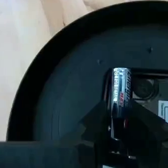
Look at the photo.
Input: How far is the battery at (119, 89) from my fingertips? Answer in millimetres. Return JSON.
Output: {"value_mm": 17}
